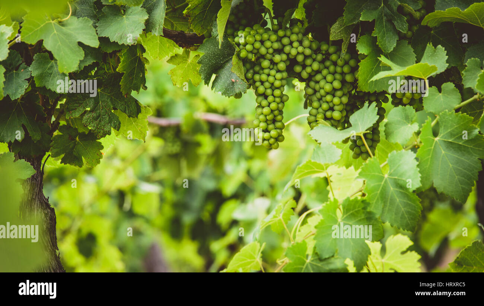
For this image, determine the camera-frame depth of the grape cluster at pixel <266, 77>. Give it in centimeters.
About 78.8 centimeters.
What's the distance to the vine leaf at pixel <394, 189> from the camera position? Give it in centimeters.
About 76.0 centimeters.
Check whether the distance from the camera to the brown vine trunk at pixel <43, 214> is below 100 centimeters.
Yes
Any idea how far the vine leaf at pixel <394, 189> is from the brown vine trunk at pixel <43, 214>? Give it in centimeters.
I'd say 48.1 centimeters.
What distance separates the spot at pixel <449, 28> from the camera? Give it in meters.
Approximately 0.767 meters.
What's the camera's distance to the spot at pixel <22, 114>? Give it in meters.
It's about 0.797 meters away.
